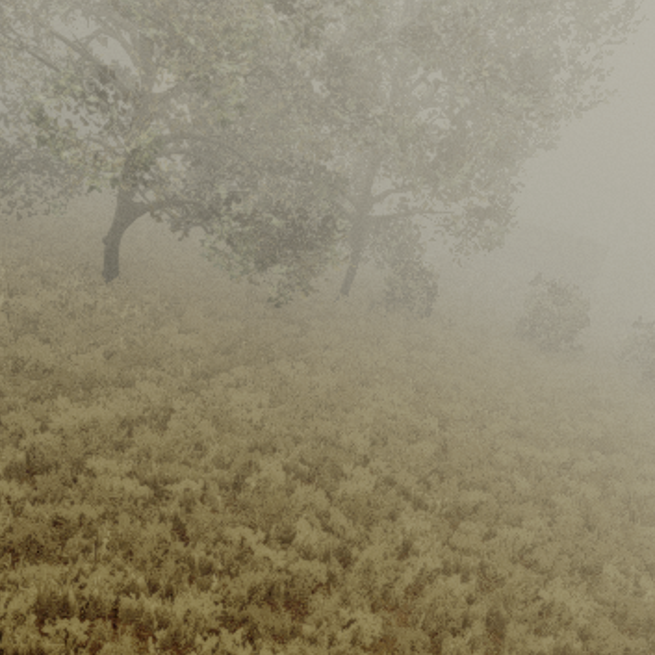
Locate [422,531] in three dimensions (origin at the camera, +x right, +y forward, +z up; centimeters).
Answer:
(140, 834, -304)

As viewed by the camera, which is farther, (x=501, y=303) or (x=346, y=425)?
(x=501, y=303)

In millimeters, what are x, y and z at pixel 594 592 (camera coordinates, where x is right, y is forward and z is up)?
(3884, 7806, -3850)

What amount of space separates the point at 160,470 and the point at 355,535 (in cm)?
290

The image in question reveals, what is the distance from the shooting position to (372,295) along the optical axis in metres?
25.9

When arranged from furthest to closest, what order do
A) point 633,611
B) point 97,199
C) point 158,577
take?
point 97,199, point 633,611, point 158,577

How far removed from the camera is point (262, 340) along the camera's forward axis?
1594 centimetres

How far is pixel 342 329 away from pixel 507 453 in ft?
27.2

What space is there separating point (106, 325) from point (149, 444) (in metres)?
5.73

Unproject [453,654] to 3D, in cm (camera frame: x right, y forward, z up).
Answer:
(127, 547, -331)

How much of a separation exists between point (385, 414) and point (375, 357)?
420cm

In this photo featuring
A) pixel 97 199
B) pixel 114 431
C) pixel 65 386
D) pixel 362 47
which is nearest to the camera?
pixel 114 431

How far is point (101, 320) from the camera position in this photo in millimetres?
13928

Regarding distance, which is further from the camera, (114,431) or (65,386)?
(65,386)

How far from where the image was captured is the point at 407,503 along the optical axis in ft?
30.5

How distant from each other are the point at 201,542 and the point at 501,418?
977cm

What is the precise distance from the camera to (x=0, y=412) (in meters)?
9.43

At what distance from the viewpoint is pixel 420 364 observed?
1826 centimetres

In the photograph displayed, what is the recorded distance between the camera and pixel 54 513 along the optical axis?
7.23m

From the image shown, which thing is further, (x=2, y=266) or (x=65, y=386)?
(x=2, y=266)

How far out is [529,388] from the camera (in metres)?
17.8

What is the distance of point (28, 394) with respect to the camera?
10182 mm
